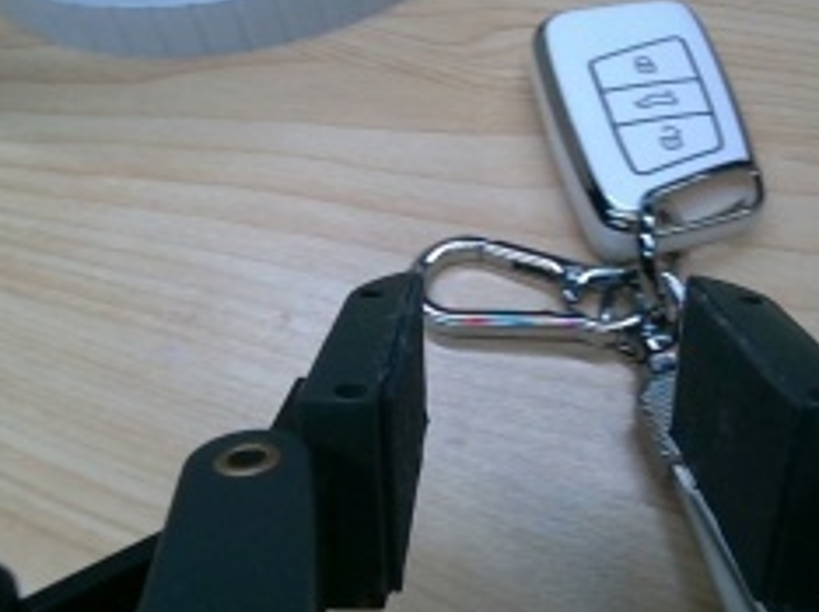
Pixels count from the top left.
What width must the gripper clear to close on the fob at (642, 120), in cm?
3.8
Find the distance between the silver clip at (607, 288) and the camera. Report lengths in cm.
14.5
